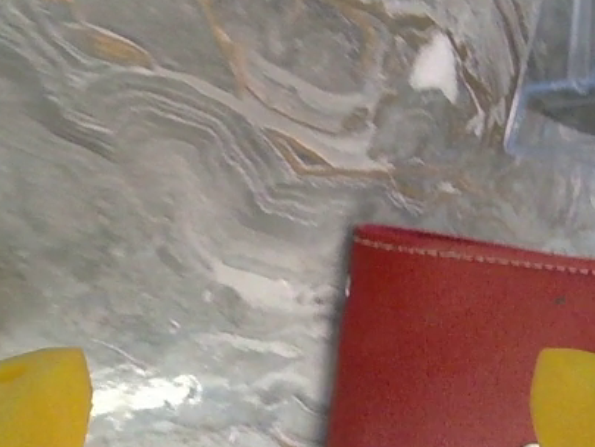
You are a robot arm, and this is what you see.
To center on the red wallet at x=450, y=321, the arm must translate right.
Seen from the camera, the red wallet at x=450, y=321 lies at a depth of 14.1 cm.
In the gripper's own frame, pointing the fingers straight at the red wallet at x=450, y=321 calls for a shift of 3.5 cm right and 2.4 cm down.
